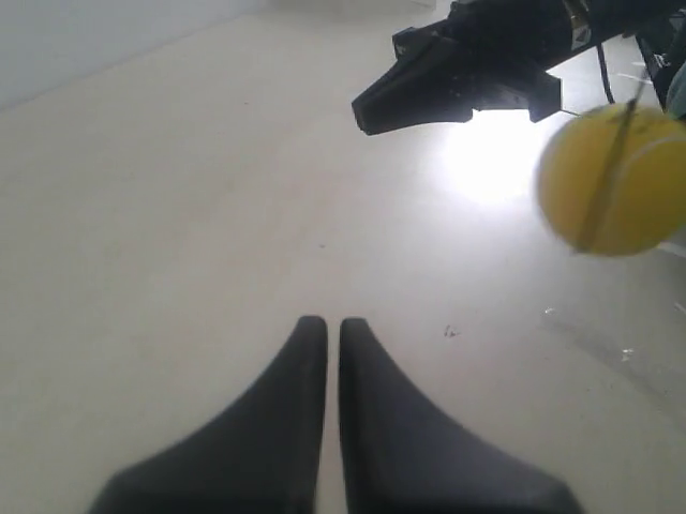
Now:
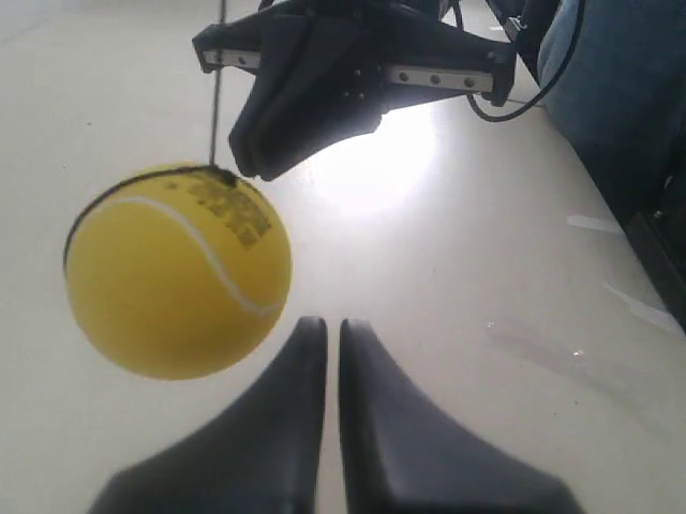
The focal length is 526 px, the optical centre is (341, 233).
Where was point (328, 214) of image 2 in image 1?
[424, 199]
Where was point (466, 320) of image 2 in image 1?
[527, 303]
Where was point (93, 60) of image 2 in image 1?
[259, 55]
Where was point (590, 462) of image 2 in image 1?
[609, 431]
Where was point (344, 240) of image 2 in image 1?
[433, 221]
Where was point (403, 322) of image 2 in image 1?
[468, 292]
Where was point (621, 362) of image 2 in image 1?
[669, 367]
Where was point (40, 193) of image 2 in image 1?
[205, 147]
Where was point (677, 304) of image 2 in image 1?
out of view
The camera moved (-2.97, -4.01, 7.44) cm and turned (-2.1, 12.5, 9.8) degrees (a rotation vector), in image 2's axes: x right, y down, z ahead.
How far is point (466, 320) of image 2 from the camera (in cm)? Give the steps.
Match in image 1: (527, 303)
Lens distortion: small
Corrected for the turn = (527, 303) rotated by (2.1, -12.5, -9.8) degrees = (412, 259)
Shift in y = 259 - 320 = -61 px
Pixels from centre = 259 - 233 = 26 px
Depth = (focal length · move down - pixels from centre · move ahead) / shift = (526 · (-4.01) - 26 · 7.44) / (-61) = (-2109.26 - 193.44) / (-61) = -2302.7 / (-61) = 37.7 cm
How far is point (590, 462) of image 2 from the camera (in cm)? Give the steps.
Match in image 1: (609, 431)
Lens distortion: small
Corrected for the turn = (609, 431) rotated by (2.1, -12.5, -9.8) degrees = (500, 359)
Shift in y = 359 - 462 = -103 px
Pixels from centre = 359 - 233 = 126 px
Depth = (focal length · move down - pixels from centre · move ahead) / shift = (526 · (-4.01) - 126 · 7.44) / (-103) = (-2109.26 - 937.44) / (-103) = -3046.7 / (-103) = 29.6 cm
